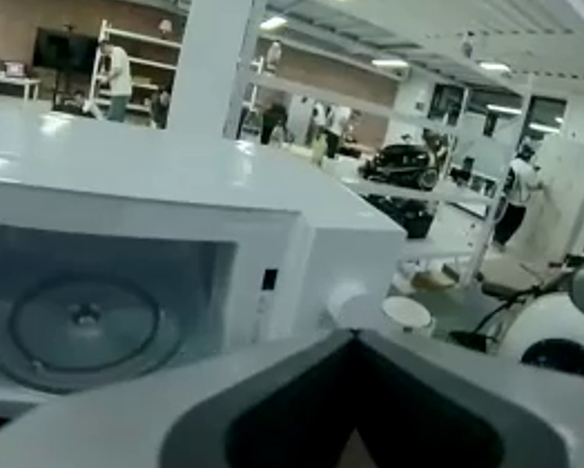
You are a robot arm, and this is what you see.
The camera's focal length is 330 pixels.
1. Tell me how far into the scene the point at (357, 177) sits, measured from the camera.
About 70.9 inches.
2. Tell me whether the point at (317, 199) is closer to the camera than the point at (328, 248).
No.
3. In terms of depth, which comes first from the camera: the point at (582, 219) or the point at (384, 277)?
The point at (384, 277).
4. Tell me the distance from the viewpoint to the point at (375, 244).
About 10.7 inches.
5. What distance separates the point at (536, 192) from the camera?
About 164.8 inches.
